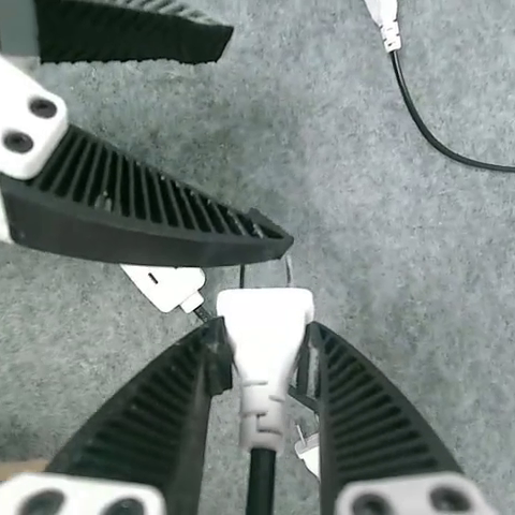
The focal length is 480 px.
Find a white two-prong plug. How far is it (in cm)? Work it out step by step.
Position in the image: (263, 350)
Edge pixels: (266, 288), (266, 447)
Span in pixels = 447 - 288 = 159 px
Actual span ≈ 4.2 cm
Distance = focal length × actual span / span in pixels = 480 × 4.2 / 159 = 12.7 cm
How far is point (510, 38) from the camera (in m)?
0.315
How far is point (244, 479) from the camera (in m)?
0.290
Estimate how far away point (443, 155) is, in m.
0.309
